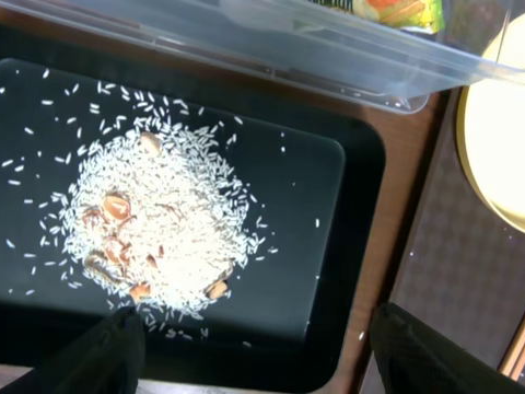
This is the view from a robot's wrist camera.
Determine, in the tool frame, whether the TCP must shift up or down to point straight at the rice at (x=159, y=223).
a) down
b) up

a)

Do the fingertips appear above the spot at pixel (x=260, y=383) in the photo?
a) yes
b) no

a)

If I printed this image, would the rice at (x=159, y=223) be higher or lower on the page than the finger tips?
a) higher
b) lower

a)

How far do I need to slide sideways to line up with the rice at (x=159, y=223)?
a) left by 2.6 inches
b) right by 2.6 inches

a)

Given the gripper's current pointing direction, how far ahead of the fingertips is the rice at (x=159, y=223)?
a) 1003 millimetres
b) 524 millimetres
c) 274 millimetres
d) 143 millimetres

d)

